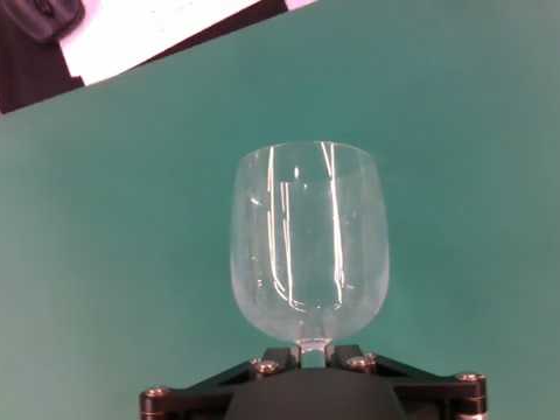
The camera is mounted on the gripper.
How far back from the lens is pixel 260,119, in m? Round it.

0.44

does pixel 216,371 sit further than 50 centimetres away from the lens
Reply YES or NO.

NO

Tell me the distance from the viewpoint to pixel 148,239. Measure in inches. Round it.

17

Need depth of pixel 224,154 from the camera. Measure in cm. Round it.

44

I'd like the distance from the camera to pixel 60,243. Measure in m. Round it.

0.43

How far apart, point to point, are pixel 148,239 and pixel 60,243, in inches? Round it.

3

